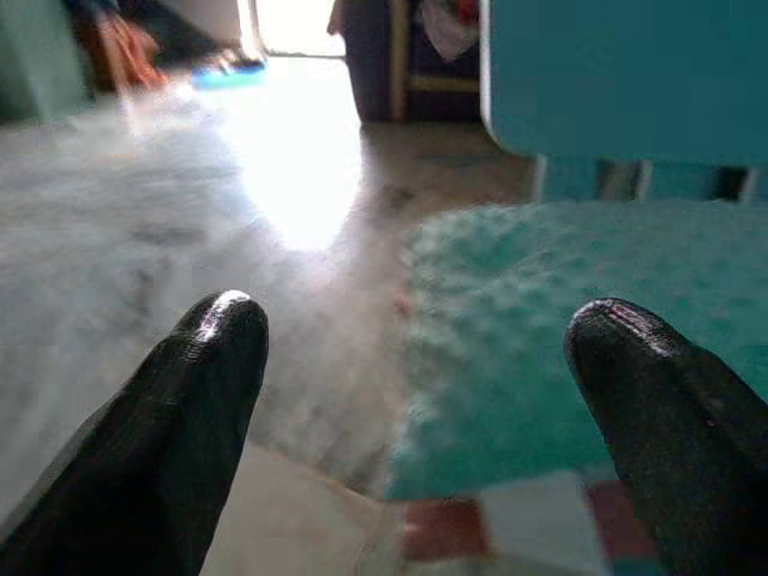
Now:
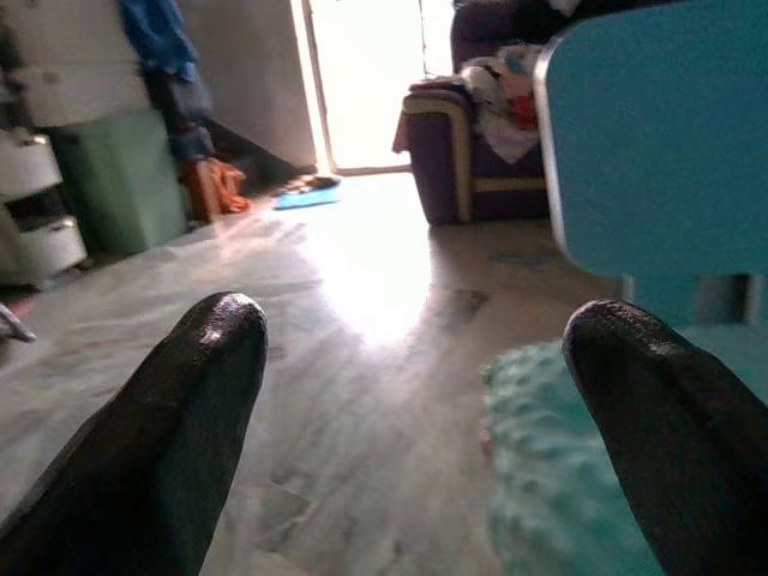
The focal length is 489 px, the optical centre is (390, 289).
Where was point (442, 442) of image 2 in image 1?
[361, 323]
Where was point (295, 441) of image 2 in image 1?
hidden
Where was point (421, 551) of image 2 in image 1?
[337, 414]
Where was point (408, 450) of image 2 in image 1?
[329, 330]
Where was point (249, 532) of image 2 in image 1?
hidden
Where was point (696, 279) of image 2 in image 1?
[599, 164]
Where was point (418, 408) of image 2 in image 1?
[339, 293]
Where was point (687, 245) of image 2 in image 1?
[595, 131]
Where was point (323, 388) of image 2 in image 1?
[246, 272]
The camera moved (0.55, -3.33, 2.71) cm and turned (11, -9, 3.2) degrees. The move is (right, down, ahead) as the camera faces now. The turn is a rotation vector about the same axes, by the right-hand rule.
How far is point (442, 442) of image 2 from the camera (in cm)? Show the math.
Same point in image 1: (361, 323)
Lens distortion: small
With the camera's turn undone = (361, 323) rotated by (-11, 9, -3.2) degrees = (443, 420)
Disparity in y = 420 - 442 = -22 px
Pixels from centre = 420 - 289 = 131 px
Depth = (focal length * move down - pixels from centre * move ahead) / disparity = (489 * (-3.33) - 131 * 2.71) / (-22) = (-1628.37 - 355.01) / (-22) = -1983.38 / (-22) = 90.2 cm
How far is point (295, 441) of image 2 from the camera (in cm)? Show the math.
Same point in image 1: hidden, so can't triangulate
Estimated depth ≈ 94.5 cm
